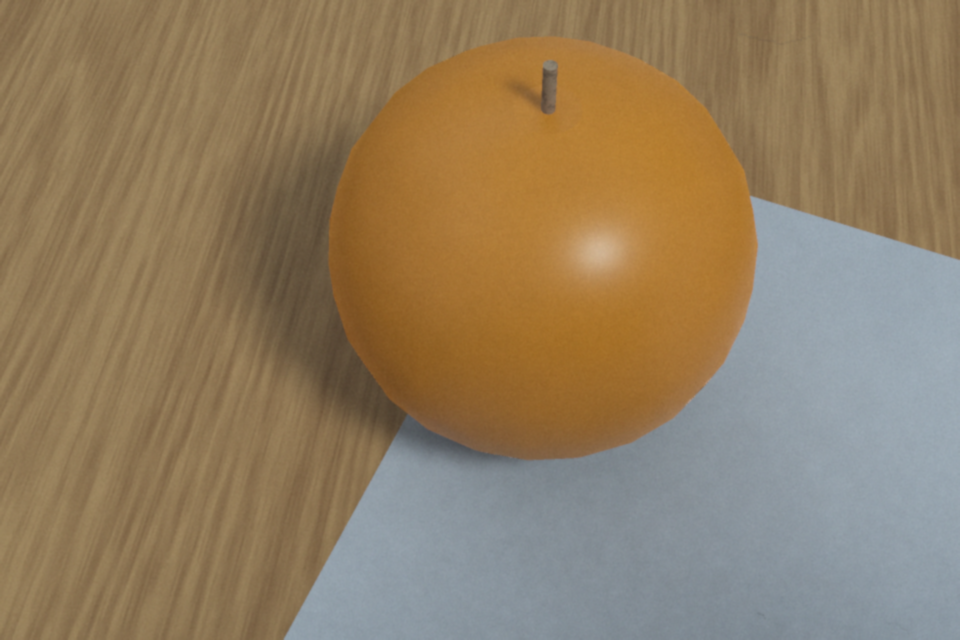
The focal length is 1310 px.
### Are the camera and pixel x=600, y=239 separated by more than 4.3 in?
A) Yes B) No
A) Yes

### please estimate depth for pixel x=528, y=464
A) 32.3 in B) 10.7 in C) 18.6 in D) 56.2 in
B) 10.7 in

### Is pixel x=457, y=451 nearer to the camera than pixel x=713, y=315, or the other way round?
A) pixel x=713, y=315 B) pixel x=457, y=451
A) pixel x=713, y=315

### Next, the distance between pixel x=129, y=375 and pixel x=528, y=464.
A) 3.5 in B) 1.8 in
A) 3.5 in

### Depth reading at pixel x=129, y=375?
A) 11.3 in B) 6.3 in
A) 11.3 in

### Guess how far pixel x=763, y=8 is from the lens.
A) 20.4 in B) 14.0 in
B) 14.0 in

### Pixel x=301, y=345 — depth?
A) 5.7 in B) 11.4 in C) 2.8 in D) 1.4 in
B) 11.4 in

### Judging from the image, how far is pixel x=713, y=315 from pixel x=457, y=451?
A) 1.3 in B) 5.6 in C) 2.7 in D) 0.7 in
C) 2.7 in

